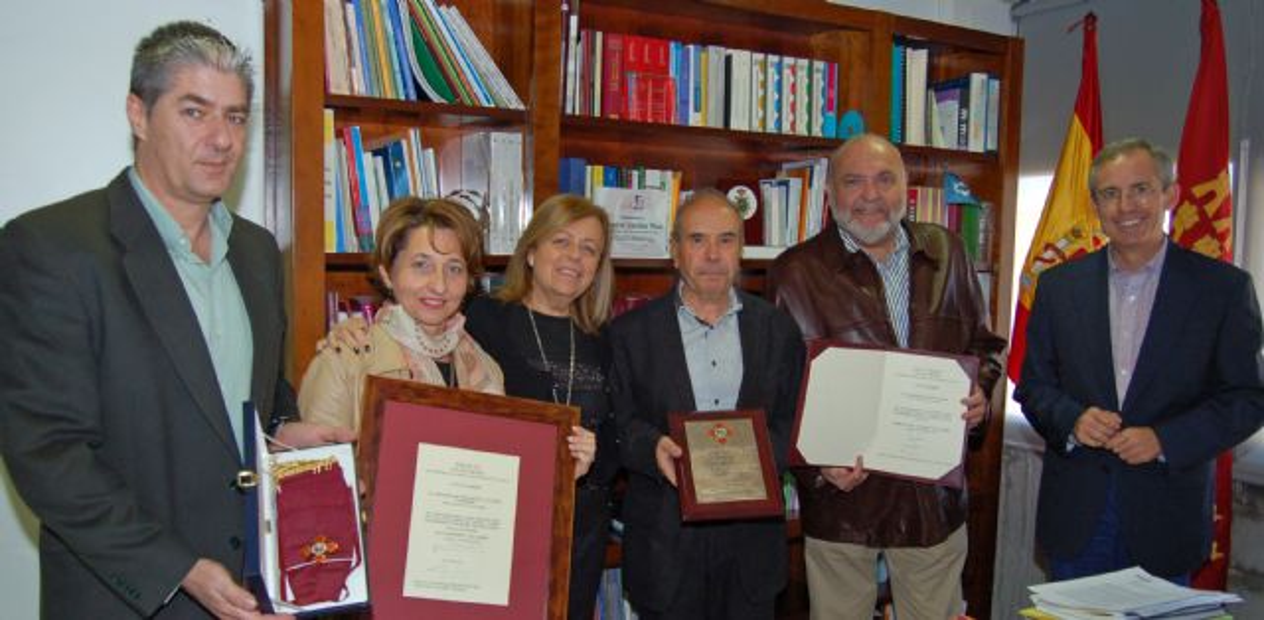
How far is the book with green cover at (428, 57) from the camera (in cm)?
304.9
